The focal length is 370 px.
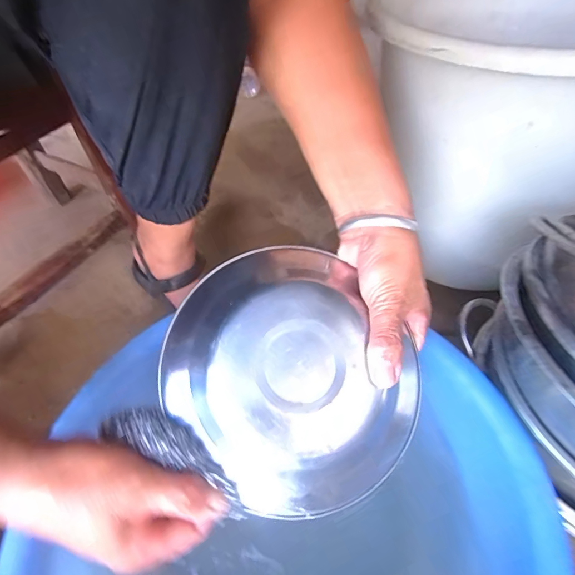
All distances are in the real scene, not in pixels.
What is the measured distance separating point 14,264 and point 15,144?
0.290 metres

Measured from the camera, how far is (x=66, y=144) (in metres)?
0.906

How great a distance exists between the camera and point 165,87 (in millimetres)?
222

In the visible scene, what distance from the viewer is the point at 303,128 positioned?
0.301 metres

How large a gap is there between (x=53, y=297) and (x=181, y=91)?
46.5cm

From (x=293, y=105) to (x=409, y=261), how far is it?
0.155m

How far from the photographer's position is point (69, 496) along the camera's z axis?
0.204 metres

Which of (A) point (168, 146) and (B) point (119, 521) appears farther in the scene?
(A) point (168, 146)

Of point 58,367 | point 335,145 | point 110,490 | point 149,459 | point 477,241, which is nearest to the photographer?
point 110,490

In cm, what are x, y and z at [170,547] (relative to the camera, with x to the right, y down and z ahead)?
(-7.3, 16.2, 23.4)

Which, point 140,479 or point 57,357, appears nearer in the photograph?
point 140,479

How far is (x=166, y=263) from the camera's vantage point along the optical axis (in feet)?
1.361

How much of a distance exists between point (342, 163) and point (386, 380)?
6.46 inches

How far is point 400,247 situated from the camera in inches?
10.63

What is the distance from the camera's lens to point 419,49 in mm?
322

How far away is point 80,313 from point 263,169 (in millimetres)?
453

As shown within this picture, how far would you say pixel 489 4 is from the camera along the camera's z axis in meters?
0.501

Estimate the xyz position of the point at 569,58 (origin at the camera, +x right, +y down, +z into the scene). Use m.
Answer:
(0.208, -0.169, 0.276)

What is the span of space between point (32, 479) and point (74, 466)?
20 millimetres

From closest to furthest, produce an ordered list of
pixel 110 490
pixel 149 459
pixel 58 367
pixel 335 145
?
pixel 110 490, pixel 149 459, pixel 335 145, pixel 58 367

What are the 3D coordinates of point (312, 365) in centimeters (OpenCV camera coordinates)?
(1.7, 5.3, 25.5)

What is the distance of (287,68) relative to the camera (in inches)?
11.46

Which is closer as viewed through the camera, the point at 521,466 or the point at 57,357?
the point at 521,466
